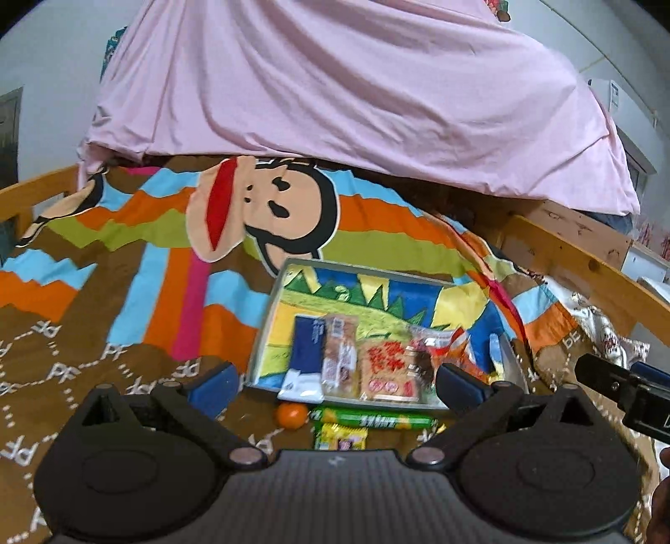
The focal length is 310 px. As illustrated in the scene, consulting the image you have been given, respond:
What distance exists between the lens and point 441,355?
1.338 feet

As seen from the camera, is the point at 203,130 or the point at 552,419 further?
the point at 203,130

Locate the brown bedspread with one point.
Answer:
(55, 334)

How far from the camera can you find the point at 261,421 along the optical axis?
0.296 meters

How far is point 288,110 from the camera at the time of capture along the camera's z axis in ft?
2.081

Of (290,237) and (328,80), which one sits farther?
(328,80)

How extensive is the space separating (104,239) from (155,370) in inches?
11.21

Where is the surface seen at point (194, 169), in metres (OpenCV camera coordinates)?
(-0.304, -0.259, 0.577)

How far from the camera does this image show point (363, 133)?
0.631 m

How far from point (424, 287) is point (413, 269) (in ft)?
0.183

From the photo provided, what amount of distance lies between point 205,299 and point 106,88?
695 millimetres

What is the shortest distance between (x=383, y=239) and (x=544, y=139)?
1.677 feet

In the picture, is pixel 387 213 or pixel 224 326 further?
pixel 387 213

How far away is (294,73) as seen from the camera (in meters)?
0.616

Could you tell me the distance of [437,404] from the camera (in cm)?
33.6

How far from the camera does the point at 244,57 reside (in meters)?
0.610

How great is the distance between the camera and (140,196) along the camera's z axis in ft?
1.629

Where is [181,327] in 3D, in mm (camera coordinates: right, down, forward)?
(-197, 47, 357)
